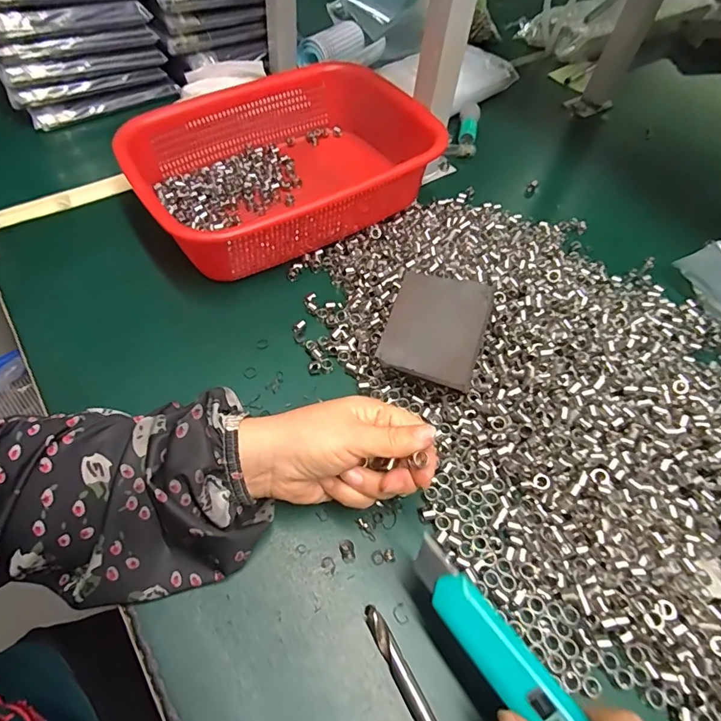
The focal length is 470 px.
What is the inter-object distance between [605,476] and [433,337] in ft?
0.488

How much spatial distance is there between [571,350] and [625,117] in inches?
19.86

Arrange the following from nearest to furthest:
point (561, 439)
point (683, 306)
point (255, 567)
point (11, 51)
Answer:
point (255, 567), point (561, 439), point (683, 306), point (11, 51)

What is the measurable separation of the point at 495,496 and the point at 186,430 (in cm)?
21.1

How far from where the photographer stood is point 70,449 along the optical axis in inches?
10.30

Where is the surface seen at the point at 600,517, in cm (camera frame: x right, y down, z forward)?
(15.8, 10.5, 32.1)

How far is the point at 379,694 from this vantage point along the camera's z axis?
0.845 feet

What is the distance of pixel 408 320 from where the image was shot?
36.1 centimetres

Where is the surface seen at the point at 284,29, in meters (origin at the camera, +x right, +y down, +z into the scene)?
(-0.107, -0.457, 0.664)

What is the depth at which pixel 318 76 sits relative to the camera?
1.756 feet

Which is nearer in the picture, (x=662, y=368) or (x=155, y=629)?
(x=155, y=629)

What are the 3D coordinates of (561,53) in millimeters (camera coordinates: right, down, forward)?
(310, -476, 777)

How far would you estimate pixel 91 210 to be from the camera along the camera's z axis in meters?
0.489

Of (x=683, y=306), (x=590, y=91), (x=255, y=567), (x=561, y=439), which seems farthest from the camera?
(x=590, y=91)

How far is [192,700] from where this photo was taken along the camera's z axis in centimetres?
24.4

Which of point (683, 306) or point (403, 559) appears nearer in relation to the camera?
point (403, 559)

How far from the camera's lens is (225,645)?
0.861 ft

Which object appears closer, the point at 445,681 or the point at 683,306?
the point at 445,681

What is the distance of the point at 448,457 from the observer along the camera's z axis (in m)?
0.341

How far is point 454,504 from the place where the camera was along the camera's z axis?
0.323 meters

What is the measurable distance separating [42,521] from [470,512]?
0.263 metres

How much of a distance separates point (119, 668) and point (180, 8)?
72.7cm

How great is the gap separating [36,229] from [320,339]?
0.328 meters
